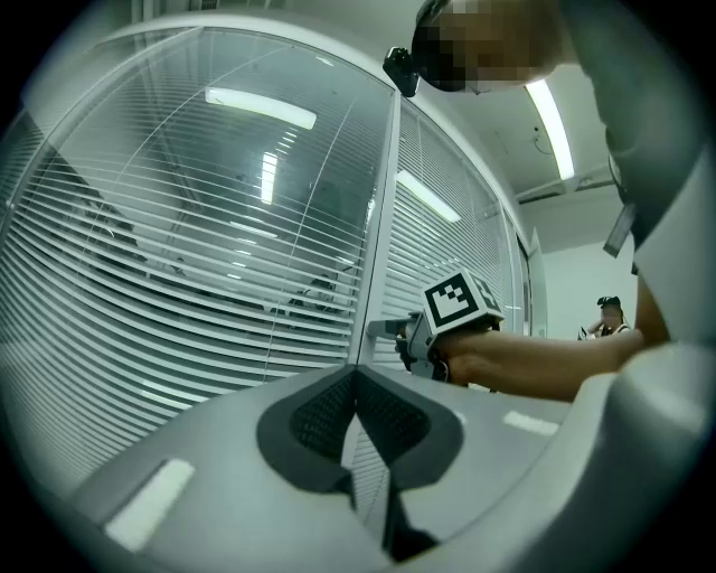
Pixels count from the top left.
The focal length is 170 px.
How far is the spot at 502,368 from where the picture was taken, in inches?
4.8 in
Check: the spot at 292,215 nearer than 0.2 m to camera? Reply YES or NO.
NO
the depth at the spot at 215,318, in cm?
21.5 cm
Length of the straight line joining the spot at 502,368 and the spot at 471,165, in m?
1.134 m
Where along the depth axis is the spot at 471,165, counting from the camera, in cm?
75.6 cm
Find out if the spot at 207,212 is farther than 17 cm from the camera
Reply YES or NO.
YES
